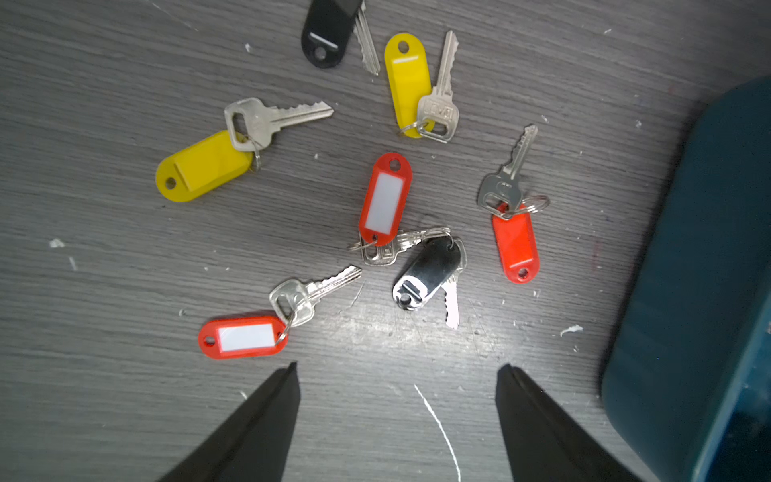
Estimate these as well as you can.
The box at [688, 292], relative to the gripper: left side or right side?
right
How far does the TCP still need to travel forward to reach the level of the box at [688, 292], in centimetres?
4.6
